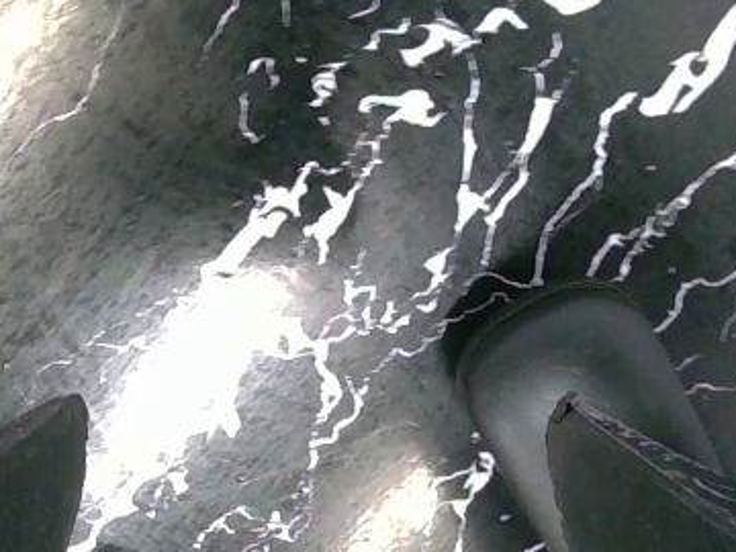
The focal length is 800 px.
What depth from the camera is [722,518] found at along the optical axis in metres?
0.091

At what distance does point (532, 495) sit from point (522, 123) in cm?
11.1

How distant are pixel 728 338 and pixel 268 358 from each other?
16.0cm

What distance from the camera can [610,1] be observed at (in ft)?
0.777

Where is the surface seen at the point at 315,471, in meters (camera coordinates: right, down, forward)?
(-0.017, 0.064, 0.258)

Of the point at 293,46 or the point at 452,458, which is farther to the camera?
the point at 452,458

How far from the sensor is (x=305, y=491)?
0.260 meters

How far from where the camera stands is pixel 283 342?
0.243 m

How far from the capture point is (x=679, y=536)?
0.096m

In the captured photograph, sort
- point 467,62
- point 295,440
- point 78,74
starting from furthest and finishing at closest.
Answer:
1. point 295,440
2. point 467,62
3. point 78,74

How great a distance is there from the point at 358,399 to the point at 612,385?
77 mm

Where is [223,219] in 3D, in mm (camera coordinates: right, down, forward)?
(-42, -16, 228)

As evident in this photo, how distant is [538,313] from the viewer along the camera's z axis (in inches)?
9.15

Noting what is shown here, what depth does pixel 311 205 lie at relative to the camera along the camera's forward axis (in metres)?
0.233

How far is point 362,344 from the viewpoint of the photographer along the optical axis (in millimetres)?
249

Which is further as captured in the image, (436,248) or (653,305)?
(653,305)

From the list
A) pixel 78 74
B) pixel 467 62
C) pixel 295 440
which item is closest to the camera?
pixel 78 74

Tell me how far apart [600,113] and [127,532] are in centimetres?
19.7

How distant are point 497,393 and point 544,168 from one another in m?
0.070

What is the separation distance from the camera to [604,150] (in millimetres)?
250

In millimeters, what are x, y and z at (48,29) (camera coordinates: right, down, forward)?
(-83, -64, 204)

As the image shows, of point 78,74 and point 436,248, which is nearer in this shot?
point 78,74

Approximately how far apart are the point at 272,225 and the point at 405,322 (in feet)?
0.172
